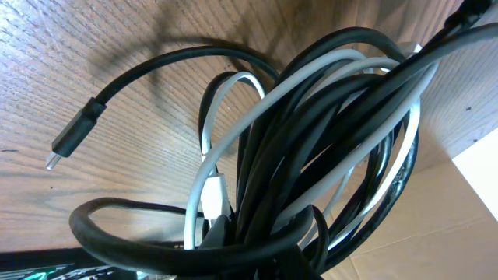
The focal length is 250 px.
distance from camera to pixel (135, 15), in m? Roughly is fine.
0.09 meters
What's the depth of pixel (58, 22) in this frame, in m? Roughly is fine.
0.09 meters
Find the distance between pixel (351, 92) and the camera. Report lengths in m. Roughly is fine.
0.08 meters
I wonder if pixel (165, 180) is further away from the camera than pixel (248, 39).
yes
So how much further back is pixel (107, 136) than pixel (189, 47), then, in m? Roughly is fine.
0.04 meters
If I drew a straight line from pixel (351, 92) to pixel (248, 39), how long would it be, in m? Roughly is fine.
0.06 meters
